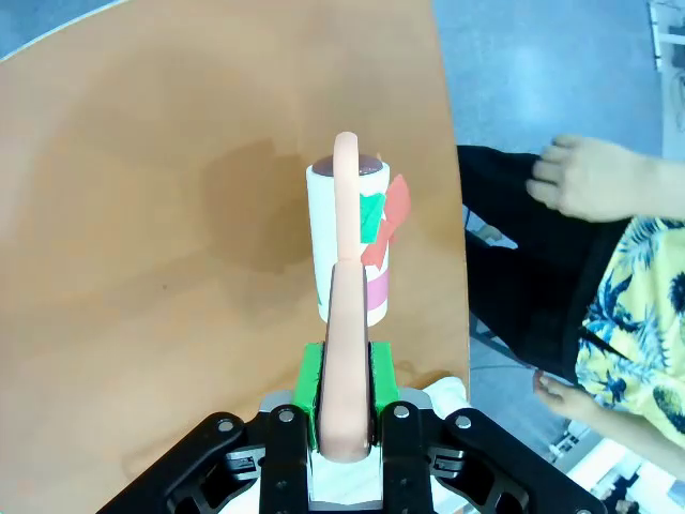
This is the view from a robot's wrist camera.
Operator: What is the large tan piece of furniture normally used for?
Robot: It is a table, normally used for putting things on while working or eating.
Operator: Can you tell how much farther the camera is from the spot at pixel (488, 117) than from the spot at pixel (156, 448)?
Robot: 99 cm
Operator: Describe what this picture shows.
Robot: A black gripper with green pads holds a long pinkish-beige object over a tan table, in front of a white cylindrical item with coloured patches, while a person in a yellow patterned shirt and black bottoms is off to the right.
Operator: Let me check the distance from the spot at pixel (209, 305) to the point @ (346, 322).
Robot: 16 cm
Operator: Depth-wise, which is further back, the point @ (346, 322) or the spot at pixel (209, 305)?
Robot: the spot at pixel (209, 305)
